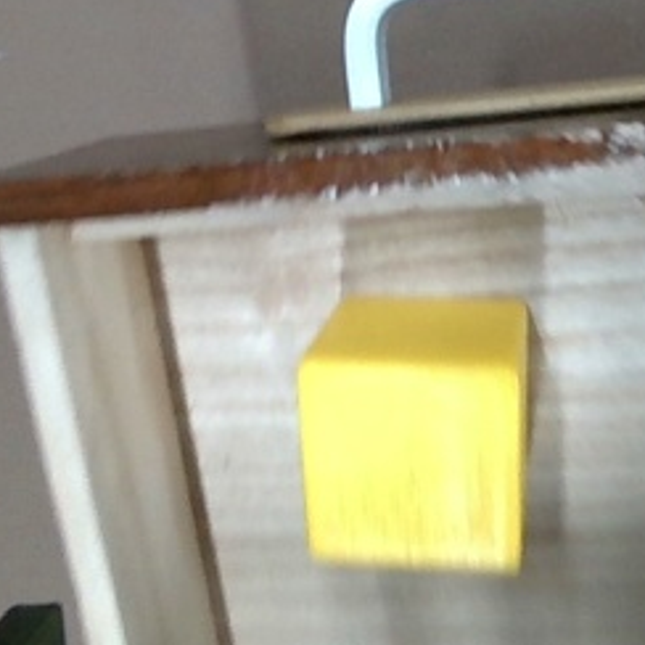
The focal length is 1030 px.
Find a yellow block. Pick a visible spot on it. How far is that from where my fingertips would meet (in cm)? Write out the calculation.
Where the fingertips would meet: at (370, 617), depth ≈ 16.4 cm
Yellow block: at (411, 384), depth ≈ 22.1 cm
Forward = object depth - fingertip depth = 22.1 - 16.4 = 5.7 cm
Right of the fingertips ≈ 0.5 cm
Down from the fingertips ≈ -3.0 cm
Total distance = √(forward² + right² + down²) = √(5.7² + 0.5² + (-3.0)²) = 6.5 cm
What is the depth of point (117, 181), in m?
0.196
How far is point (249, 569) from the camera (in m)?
0.292
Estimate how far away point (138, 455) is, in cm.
26.0
